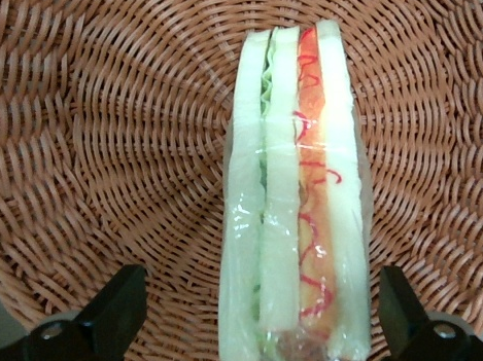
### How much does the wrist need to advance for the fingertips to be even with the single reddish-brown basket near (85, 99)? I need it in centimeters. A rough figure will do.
6 centimetres

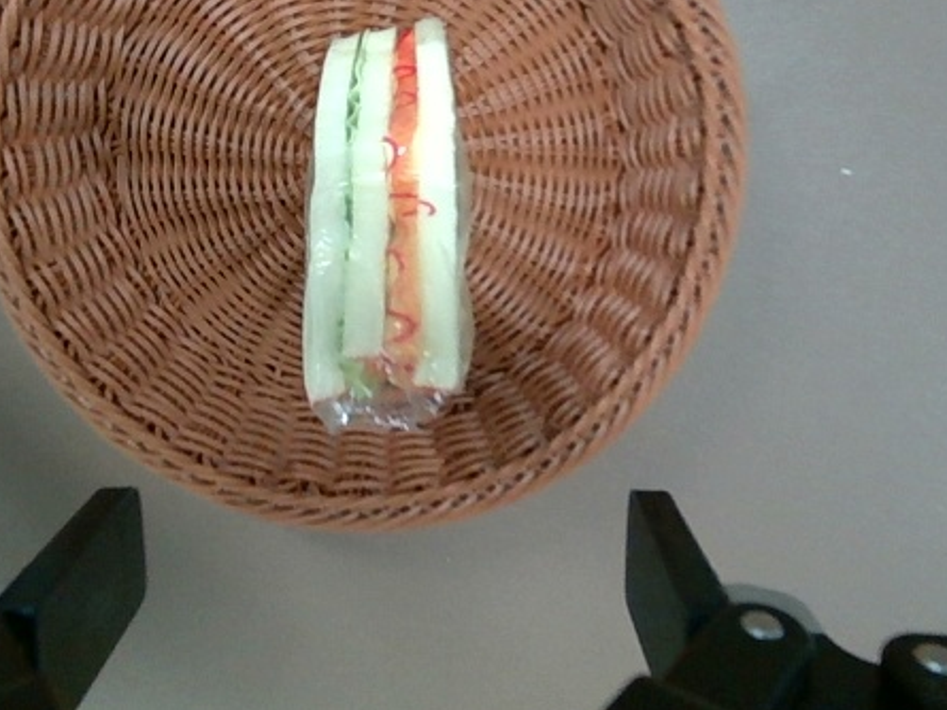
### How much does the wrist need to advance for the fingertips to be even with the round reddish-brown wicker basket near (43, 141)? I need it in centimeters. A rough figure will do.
18 centimetres

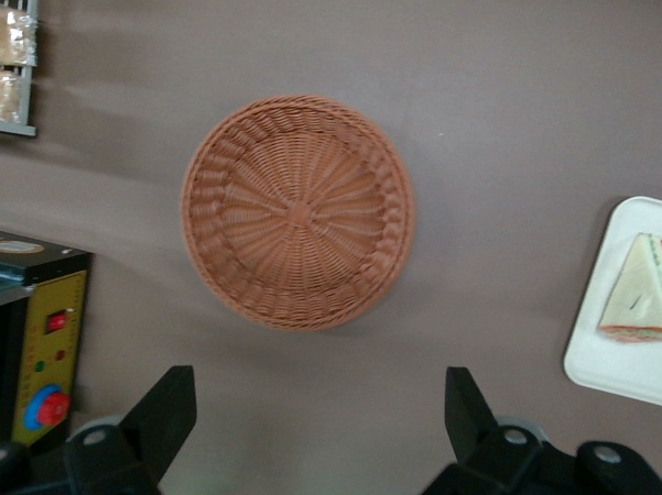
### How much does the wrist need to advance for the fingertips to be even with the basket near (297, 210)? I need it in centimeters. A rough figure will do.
41 centimetres

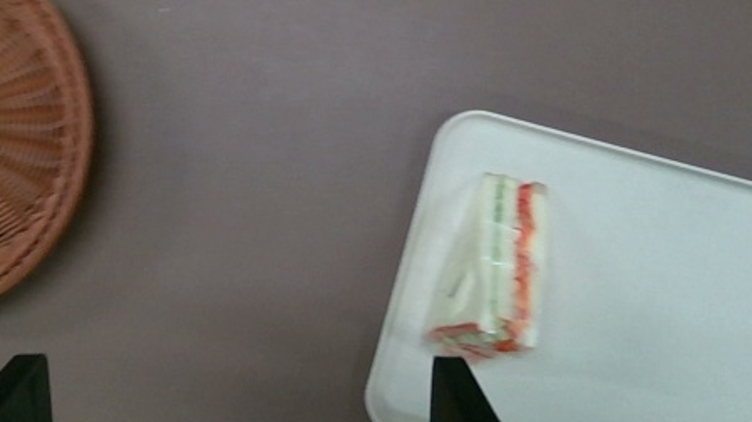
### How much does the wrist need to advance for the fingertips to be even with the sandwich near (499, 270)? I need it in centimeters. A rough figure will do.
28 centimetres

